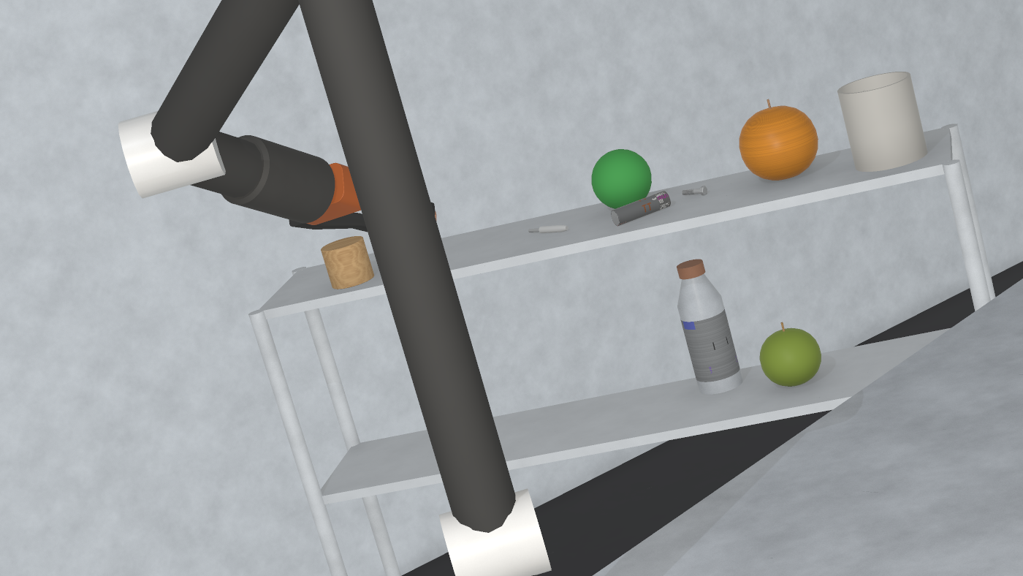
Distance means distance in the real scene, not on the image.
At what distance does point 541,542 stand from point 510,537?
20 mm

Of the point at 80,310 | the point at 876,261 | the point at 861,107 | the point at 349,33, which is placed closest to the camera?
the point at 349,33

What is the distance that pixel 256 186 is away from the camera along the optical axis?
1463 millimetres

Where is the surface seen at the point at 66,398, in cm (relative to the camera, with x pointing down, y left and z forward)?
(19.3, 77.5, 352.5)

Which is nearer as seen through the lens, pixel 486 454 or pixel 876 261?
pixel 486 454

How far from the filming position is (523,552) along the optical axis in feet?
4.23

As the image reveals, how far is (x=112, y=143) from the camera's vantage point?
3.54 m

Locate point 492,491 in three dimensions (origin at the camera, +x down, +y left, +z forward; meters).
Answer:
(0.129, 0.012, 1.286)

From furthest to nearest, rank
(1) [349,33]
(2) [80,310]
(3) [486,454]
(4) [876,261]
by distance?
(4) [876,261], (2) [80,310], (3) [486,454], (1) [349,33]

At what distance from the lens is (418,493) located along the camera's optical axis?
391.7 centimetres

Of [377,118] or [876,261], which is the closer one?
[377,118]

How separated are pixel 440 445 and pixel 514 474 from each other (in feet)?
9.08

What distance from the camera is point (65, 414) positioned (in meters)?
3.52

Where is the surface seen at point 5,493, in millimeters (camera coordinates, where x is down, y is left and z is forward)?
(354, 870, 3478)

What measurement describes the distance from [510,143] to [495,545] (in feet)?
8.93

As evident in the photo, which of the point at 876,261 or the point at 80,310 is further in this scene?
the point at 876,261

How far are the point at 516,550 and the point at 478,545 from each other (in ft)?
0.08

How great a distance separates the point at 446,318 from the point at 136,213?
2.40 metres

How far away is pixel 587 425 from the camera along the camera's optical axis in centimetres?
228.5

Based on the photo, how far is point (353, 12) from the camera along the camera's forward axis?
1196 mm

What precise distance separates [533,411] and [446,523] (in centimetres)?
108.9

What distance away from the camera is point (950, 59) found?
458.3cm

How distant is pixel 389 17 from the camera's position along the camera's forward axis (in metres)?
3.81
